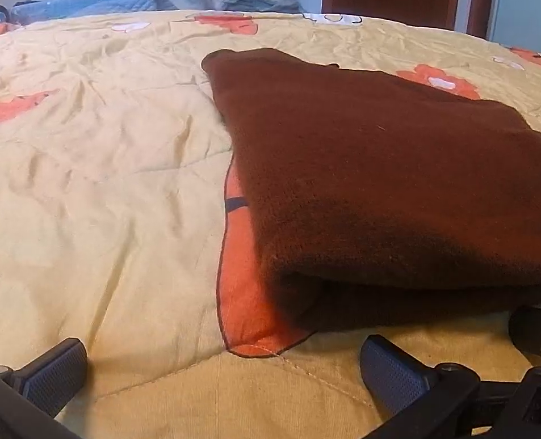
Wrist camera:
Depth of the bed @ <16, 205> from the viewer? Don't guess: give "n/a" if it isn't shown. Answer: ~206 mm
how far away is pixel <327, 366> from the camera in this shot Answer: ~147 mm
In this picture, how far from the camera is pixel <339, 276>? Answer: ~146 mm
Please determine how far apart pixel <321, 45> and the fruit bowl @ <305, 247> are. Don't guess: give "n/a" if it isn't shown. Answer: n/a
